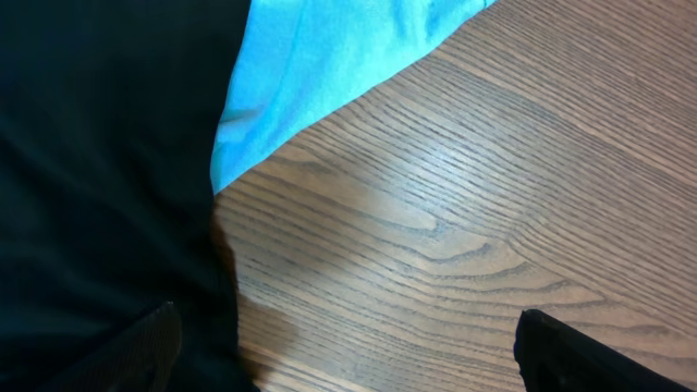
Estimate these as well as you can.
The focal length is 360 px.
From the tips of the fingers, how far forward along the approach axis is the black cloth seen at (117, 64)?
approx. 12.4 cm
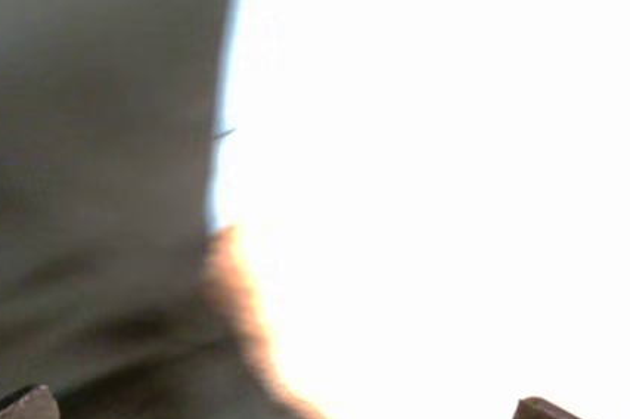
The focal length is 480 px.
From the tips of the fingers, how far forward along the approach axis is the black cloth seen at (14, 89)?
approx. 11.9 cm
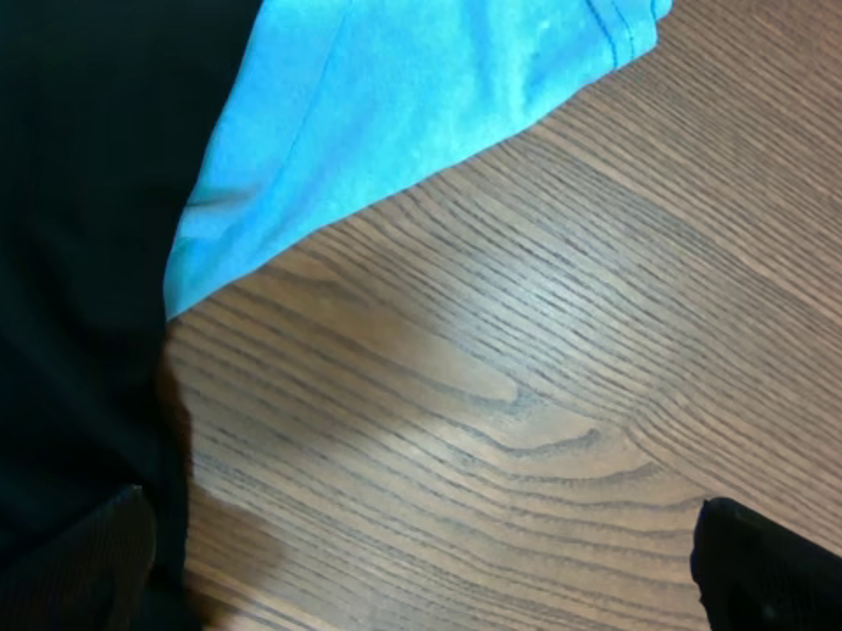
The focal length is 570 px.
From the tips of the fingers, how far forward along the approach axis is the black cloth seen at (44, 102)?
approx. 12.4 cm
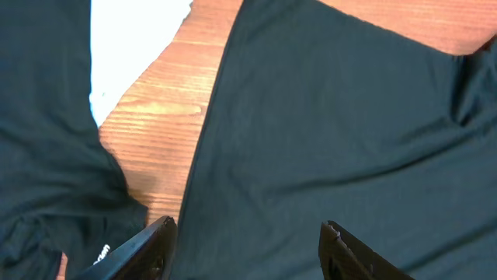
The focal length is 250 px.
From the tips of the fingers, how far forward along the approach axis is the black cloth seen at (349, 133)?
approx. 26.4 cm
